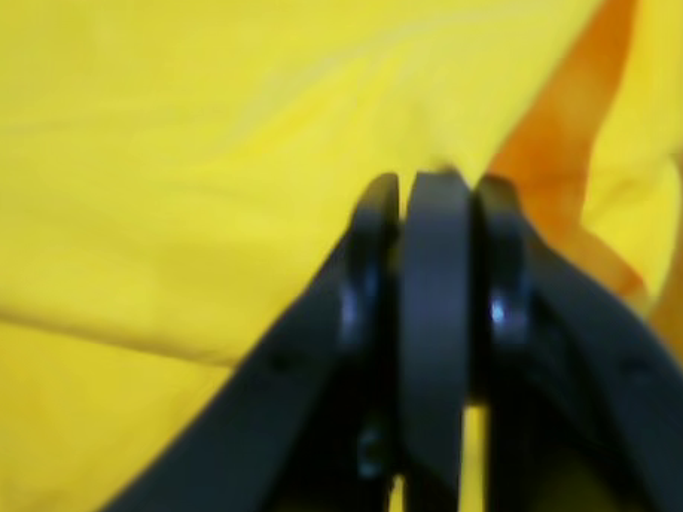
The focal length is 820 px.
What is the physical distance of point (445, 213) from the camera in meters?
0.097

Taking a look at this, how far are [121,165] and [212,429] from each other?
0.147 m

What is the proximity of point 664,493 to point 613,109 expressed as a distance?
0.106 m

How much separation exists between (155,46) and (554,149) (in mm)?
103

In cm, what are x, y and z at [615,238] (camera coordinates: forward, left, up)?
(15.5, -5.4, 0.3)

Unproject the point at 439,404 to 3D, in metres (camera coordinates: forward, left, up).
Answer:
(0.089, -0.011, -0.016)

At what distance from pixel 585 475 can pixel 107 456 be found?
0.565ft

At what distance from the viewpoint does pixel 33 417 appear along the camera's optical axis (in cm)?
23.2

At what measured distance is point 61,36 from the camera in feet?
0.722

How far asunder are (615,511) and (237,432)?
0.035m

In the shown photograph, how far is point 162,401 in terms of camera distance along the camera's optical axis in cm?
21.2

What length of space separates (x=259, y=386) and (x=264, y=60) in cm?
12.6

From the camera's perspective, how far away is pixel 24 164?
0.226 meters

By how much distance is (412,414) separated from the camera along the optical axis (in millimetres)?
89

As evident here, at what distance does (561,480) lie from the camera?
8.1 centimetres

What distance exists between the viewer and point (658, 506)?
0.204 feet

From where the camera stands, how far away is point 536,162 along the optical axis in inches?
6.33

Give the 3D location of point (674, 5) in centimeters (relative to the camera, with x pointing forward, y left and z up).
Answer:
(15.5, -6.5, 4.9)
